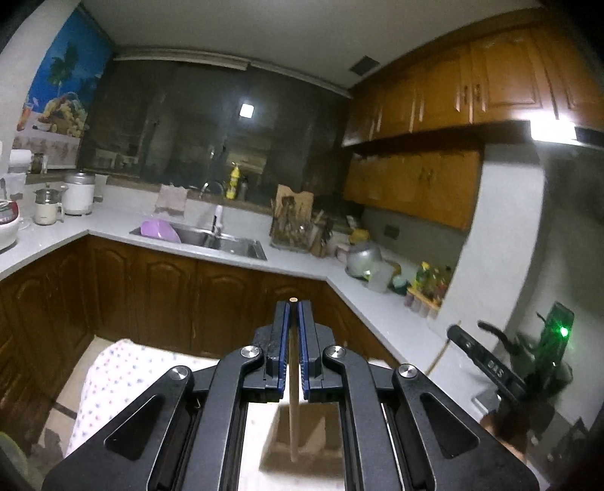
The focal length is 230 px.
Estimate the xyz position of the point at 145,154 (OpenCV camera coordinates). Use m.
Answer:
(-1.187, -0.764, 1.514)

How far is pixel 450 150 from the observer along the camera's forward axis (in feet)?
2.795

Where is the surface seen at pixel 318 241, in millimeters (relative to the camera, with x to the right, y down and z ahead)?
(195, -51, 1678)

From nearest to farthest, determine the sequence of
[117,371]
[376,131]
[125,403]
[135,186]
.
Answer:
[125,403] → [117,371] → [376,131] → [135,186]

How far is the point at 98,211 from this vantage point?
4.111ft

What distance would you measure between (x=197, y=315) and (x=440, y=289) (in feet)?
4.419

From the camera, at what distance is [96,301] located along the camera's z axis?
3.379ft

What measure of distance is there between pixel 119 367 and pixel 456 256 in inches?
58.12

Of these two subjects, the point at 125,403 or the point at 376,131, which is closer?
the point at 125,403

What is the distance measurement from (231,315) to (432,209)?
1201mm

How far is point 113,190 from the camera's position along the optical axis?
137.0 centimetres

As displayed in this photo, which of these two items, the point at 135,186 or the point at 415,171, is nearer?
the point at 415,171

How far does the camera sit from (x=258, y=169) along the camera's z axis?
69.54 inches

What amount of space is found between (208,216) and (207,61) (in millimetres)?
1341

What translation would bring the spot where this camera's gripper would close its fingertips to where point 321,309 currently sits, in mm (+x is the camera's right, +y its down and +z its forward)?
(176, 317, 1181)

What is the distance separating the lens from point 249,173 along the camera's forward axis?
1755 millimetres

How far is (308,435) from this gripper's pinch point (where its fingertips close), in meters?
0.320

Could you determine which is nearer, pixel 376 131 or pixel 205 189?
pixel 376 131

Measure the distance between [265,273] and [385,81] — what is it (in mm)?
1534

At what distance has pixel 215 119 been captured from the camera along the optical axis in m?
1.599

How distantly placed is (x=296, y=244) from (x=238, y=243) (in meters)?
0.412

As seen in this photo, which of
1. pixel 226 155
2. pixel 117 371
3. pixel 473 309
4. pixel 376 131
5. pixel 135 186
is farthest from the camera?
pixel 226 155

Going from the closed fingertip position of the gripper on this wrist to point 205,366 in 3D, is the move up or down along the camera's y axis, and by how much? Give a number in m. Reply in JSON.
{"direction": "down", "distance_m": 0.248}

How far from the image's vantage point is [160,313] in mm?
1159

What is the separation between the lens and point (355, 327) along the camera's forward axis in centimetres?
94.8

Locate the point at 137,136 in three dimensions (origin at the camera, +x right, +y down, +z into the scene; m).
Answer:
(-1.264, -0.922, 1.456)

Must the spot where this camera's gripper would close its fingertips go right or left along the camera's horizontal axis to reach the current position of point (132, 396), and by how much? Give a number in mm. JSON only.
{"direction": "left", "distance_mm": 315}
